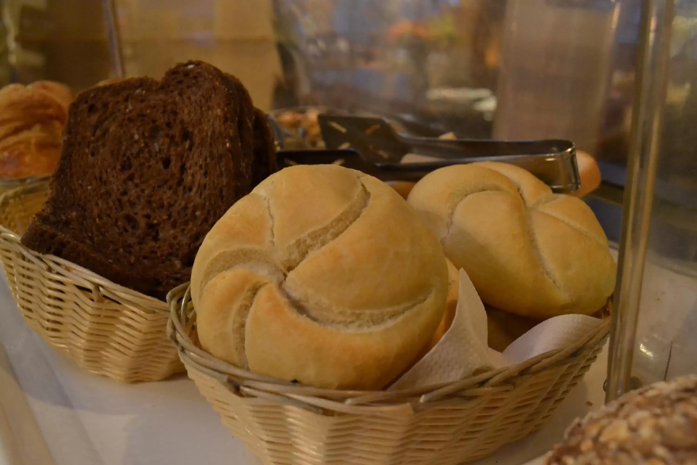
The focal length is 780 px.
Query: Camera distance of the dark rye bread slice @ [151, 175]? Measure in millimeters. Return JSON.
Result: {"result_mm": 401}
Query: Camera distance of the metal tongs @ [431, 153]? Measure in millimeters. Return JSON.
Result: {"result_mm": 503}
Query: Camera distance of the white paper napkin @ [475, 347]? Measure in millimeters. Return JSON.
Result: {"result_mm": 291}
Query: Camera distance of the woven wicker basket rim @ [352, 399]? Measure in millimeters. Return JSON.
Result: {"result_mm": 268}
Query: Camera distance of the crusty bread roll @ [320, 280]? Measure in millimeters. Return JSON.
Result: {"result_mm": 287}
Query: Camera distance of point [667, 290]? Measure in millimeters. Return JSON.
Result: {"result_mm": 274}
